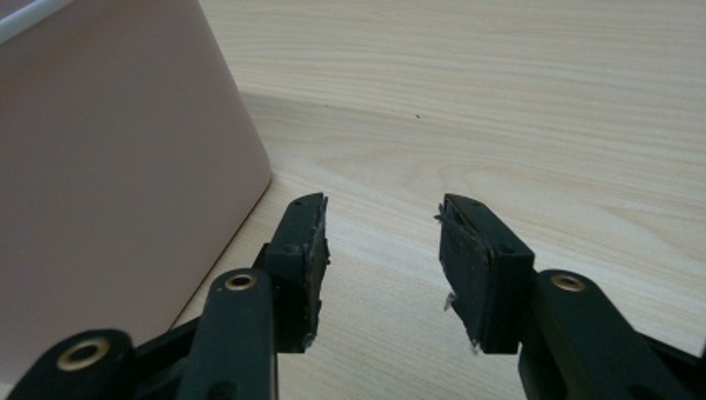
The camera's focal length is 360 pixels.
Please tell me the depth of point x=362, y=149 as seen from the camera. 22.8 cm.
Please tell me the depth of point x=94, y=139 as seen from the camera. 11.6 cm.
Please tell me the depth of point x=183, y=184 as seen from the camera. 15.5 cm.
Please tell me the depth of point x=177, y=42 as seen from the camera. 13.2 cm.
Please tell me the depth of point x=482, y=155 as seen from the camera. 21.0 cm.
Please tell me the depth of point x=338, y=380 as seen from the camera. 14.7 cm.
